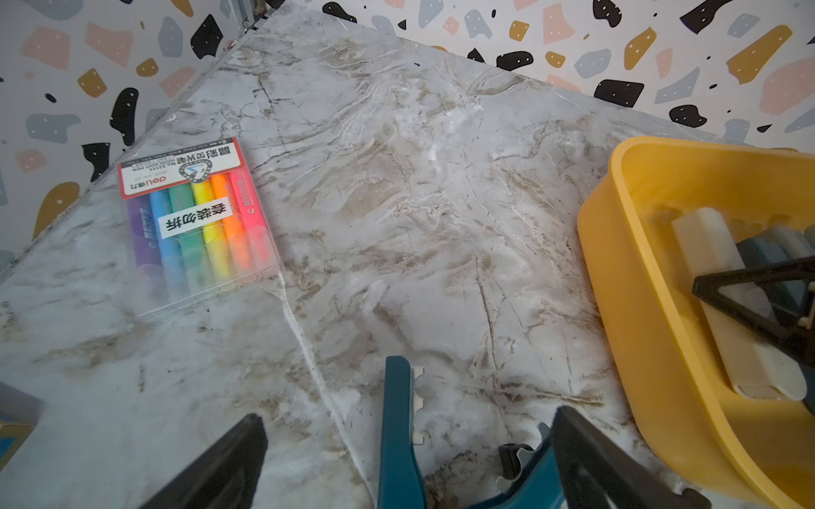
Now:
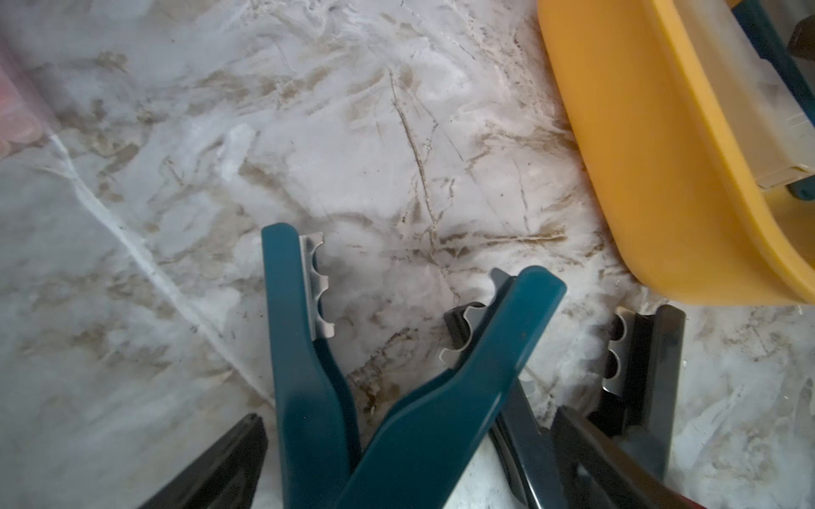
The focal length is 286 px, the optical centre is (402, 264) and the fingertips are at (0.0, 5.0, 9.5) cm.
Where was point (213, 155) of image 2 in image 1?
[360, 297]
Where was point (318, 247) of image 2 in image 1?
[418, 376]
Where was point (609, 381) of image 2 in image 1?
out of view
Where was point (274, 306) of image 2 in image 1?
[388, 414]
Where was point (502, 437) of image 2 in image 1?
out of view
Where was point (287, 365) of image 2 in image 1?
[390, 460]
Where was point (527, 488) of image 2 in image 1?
out of view
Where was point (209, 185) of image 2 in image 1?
[354, 316]
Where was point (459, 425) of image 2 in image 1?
out of view
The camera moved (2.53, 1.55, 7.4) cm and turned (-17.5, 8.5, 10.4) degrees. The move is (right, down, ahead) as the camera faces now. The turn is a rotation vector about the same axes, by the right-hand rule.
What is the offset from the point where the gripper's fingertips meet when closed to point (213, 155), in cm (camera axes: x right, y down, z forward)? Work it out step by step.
In image 1: (360, 297)
Lens distortion: small
Corrected for the turn = (360, 297) rotated by (17.5, -8.5, -10.4) degrees = (314, 220)
Parallax in x = 314 - 213 = 101 px
Pixels from centre = 314 - 402 = -88 px
Depth = (focal length * move right - pixels from centre * move ahead) / parallax = (286 * 2.53 - (-88) * 7.4) / 101 = (723.58 - (-651.2)) / 101 = 1374.78 / 101 = 13.6 cm
Right of the camera: about -9.0 cm
Down from the camera: about -4.9 cm
Offset = (right, down, depth) - fingertips = (-9.0, -4.9, 13.6) - (0.0, 5.0, 9.5) = (-9.0, -9.9, 4.1) cm
Would the fingertips close on that exact spot? no
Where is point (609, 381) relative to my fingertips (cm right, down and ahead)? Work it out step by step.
In image 1: out of view, so can't triangulate
Depth: about 14.1 cm
Right of the camera: about 10.2 cm
Down from the camera: about 5.4 cm
Offset = (right, down, depth) - fingertips = (10.2, 5.4, 14.1) - (0.0, 5.0, 9.5) = (10.2, 0.4, 4.6) cm
Would the fingertips close on that exact spot? no
